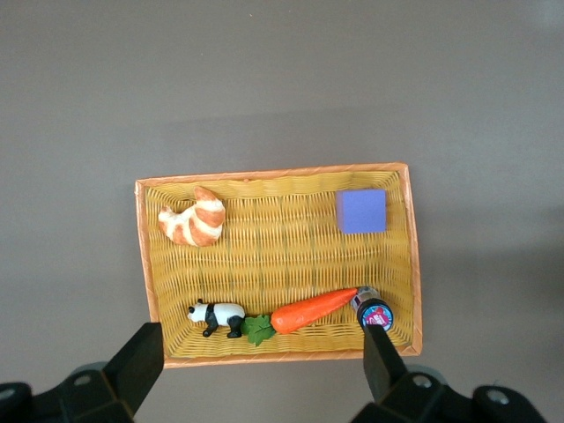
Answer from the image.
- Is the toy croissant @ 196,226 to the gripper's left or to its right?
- Left
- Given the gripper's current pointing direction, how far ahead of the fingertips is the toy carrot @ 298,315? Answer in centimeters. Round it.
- 36 cm
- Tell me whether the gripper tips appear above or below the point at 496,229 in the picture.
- Below
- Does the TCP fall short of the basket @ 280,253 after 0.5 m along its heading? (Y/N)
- N
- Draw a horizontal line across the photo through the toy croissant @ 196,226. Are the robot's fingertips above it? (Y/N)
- N
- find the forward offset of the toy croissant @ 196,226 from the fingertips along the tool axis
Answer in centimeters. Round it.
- 34 cm
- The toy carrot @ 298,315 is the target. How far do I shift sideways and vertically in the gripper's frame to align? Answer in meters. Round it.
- Right by 0.03 m / down by 0.12 m
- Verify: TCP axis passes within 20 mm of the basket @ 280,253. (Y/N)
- N
